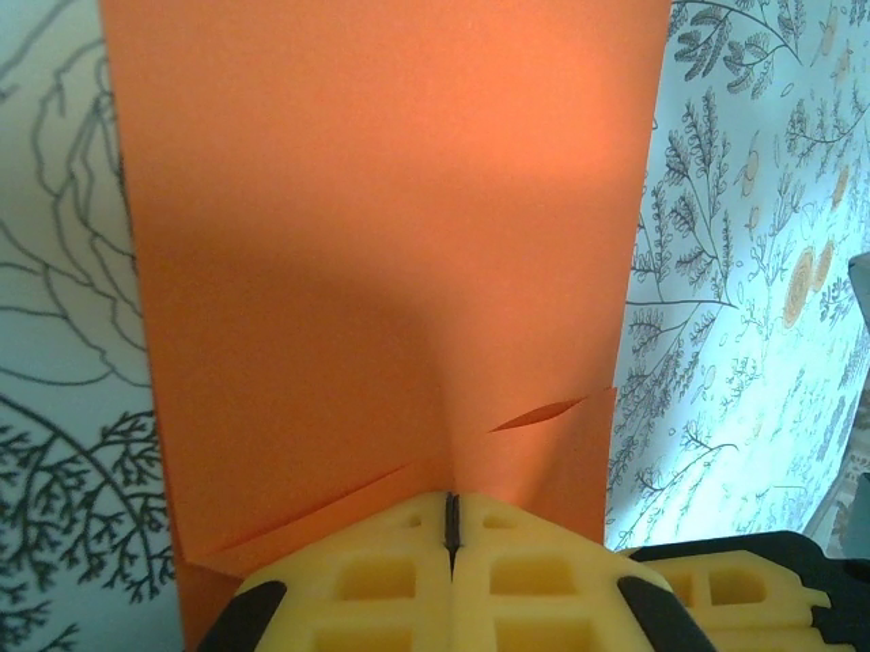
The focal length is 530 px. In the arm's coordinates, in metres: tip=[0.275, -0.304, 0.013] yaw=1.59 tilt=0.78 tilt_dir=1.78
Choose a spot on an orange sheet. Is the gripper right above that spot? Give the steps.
Orange sheet: at (385, 190)
Where the gripper would land: (442, 515)
Error right in the image ≈ -0.010 m
Error up in the image ≈ 0.057 m
Image right, in the arm's axes = (cos(yaw), sin(yaw)) = (cos(1.59), sin(1.59)) = (-0.019, 1.000)
Image up, in the arm's axes = (-sin(yaw), cos(yaw)) = (-1.000, -0.019)
Move = error right · image right + error up · image up = -0.010 · (-0.019, 1.000) + 0.057 · (-1.000, -0.019) = (-0.057, -0.011) m
Target = tip + move = (0.275, -0.304) + (-0.057, -0.011) = (0.218, -0.315) m
Distance to move = √((-0.057)² + (-0.011)²) = 0.058 m
Lined up (within 0.02 m)? 0.058 ≥ 0.02, so no
